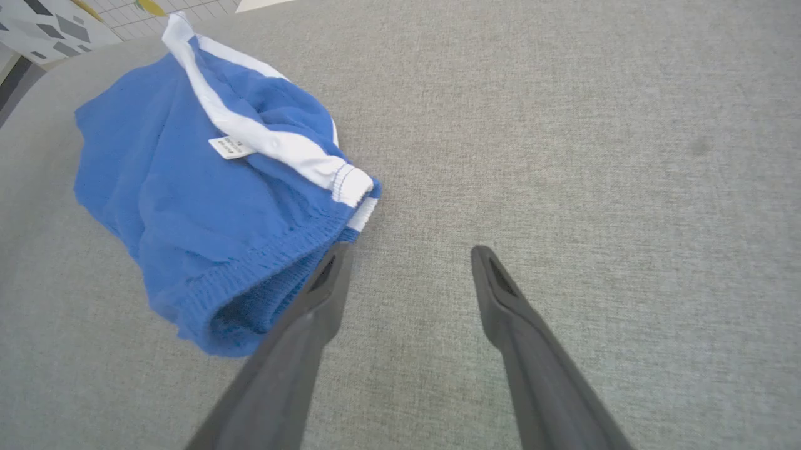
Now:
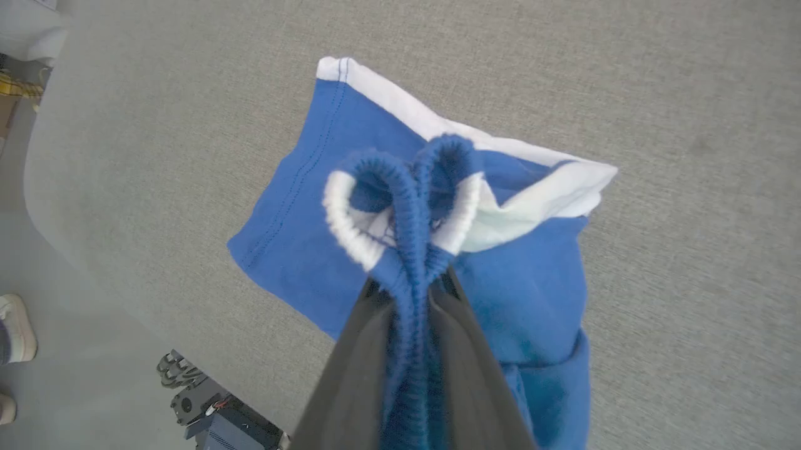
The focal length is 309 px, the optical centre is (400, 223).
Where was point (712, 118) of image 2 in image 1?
[486, 121]
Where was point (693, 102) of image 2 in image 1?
[468, 115]
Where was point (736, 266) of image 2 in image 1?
[552, 234]
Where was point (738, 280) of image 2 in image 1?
[559, 247]
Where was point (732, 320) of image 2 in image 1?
[571, 288]
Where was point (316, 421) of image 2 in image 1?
on the gripper
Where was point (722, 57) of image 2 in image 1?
[482, 77]
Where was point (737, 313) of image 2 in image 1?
[572, 279]
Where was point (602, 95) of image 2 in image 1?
[397, 130]
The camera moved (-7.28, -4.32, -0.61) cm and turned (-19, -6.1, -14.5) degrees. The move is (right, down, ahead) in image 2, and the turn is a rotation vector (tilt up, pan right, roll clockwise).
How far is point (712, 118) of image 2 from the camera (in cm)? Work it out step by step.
Same point in image 1: (486, 121)
Lens distortion: too large to triangulate
Depth by eye ~ 15.4 cm
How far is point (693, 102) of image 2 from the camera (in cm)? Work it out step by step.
Same point in image 1: (468, 115)
Lens distortion: too large to triangulate
Depth by eye ~ 15.7 cm
